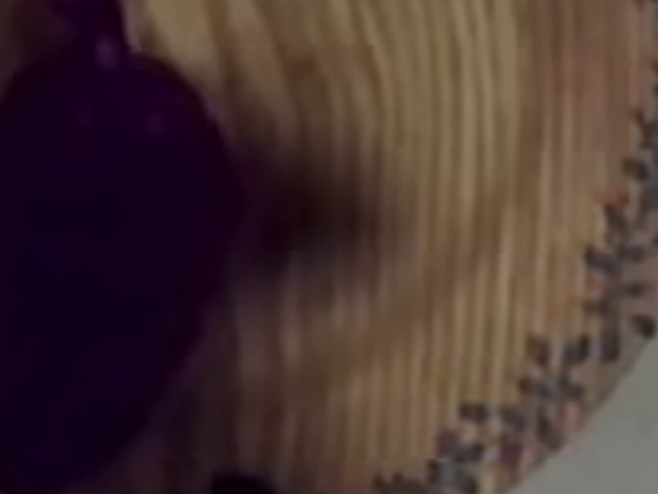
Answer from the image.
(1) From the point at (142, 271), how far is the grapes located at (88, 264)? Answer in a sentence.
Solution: As the crow flies, the point at (142, 271) to the grapes located at (88, 264) is 1.2 cm.
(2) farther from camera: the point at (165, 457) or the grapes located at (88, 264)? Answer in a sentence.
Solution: Of the point at (165, 457) and the grapes located at (88, 264), the one sitting further away is the point at (165, 457).
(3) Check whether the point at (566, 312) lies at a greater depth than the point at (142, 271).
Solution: Yes.
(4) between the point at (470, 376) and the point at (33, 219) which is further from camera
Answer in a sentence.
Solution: Comparing how far the point at (470, 376) and the point at (33, 219) are from the camera, the farther is the point at (470, 376).
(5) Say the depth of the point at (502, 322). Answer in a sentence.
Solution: The range from the camera to the point at (502, 322) is 31.2 cm.
